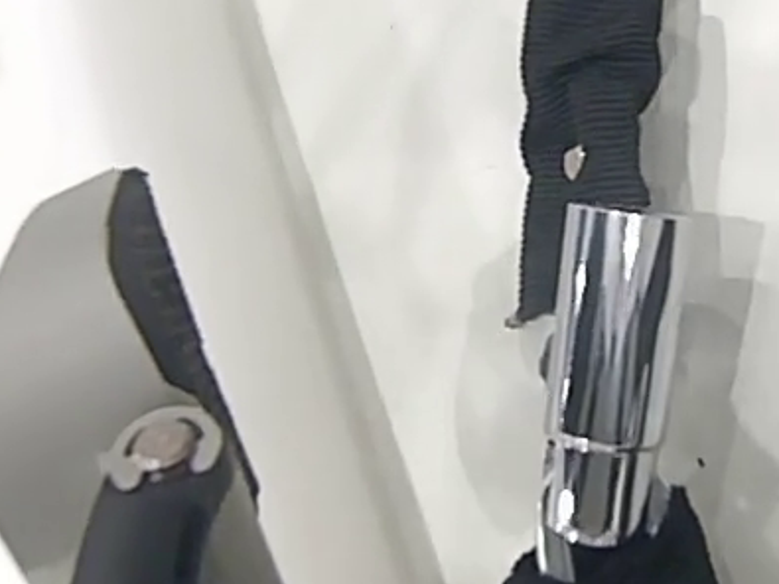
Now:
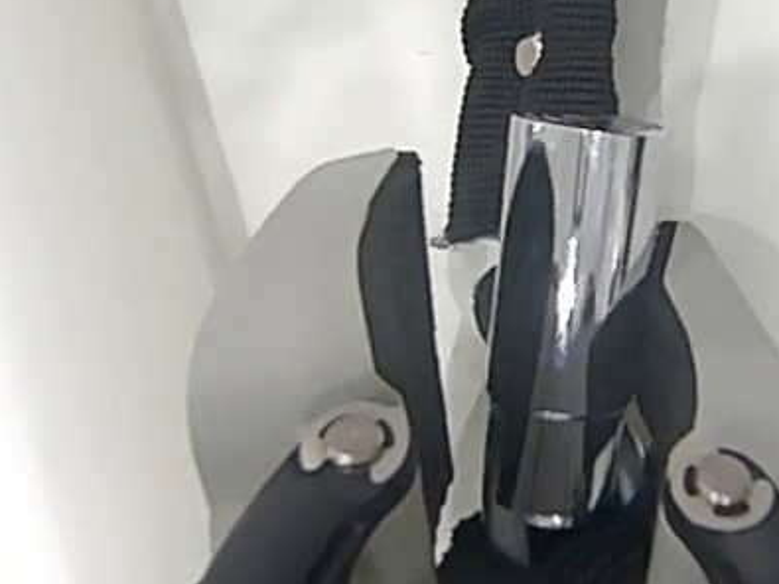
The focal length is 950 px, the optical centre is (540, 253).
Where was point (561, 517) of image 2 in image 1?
[605, 538]
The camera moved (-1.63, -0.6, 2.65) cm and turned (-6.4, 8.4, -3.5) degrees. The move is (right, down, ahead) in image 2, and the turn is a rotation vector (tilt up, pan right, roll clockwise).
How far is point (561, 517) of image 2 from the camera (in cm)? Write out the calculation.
In image 1: (605, 538)
Lens distortion: small
With the camera's turn undone = (605, 538) rotated by (6.4, -8.4, 3.5) degrees = (452, 425)
Shift in x = 452 - 561 = -109 px
Pixels from centre = 452 - 540 = -88 px
Depth = (focal length × move right - pixels from centre × move ahead) / shift = (950 × (-1.63) - (-88) × 2.65) / (-109) = (-1548.5 - (-233.2)) / (-109) = -1315.3 / (-109) = 12.1 cm
